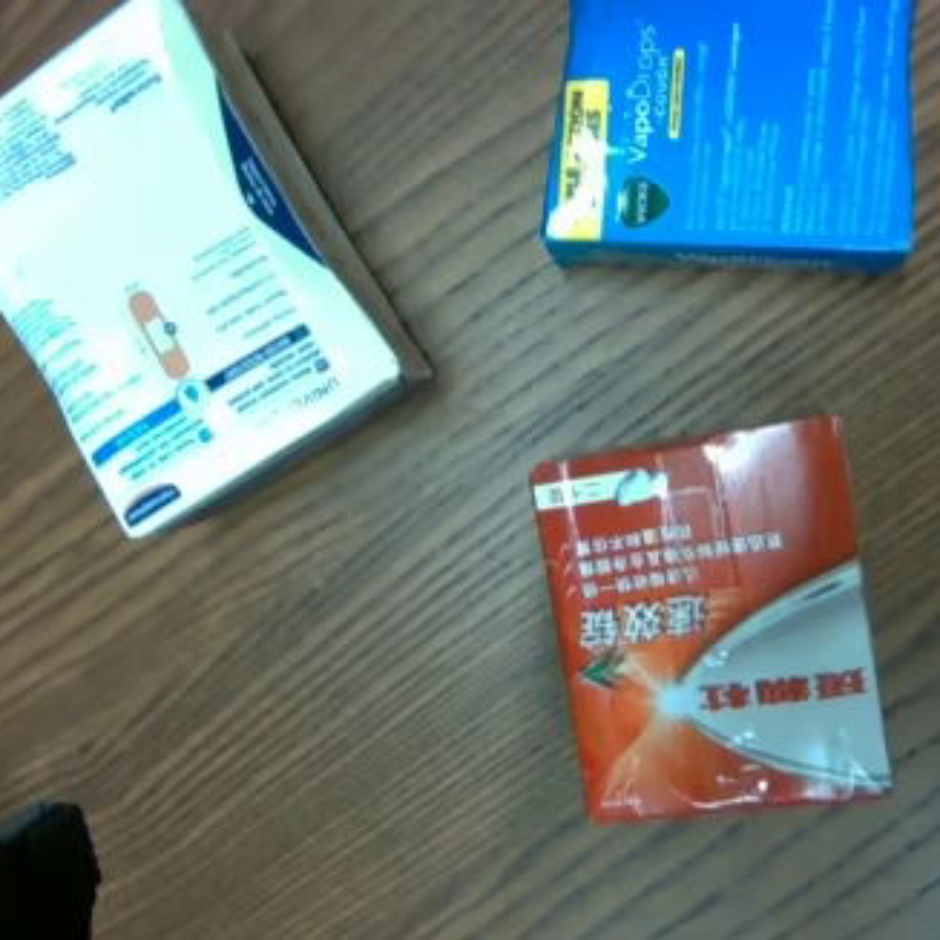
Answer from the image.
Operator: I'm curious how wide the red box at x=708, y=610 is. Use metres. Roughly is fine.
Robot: 0.07
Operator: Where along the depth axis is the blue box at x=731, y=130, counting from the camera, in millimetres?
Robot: 204
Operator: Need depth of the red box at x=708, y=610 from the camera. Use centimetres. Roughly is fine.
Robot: 21
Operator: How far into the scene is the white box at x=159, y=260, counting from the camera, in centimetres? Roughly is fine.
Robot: 22
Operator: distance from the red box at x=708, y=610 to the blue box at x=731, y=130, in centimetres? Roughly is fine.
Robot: 11
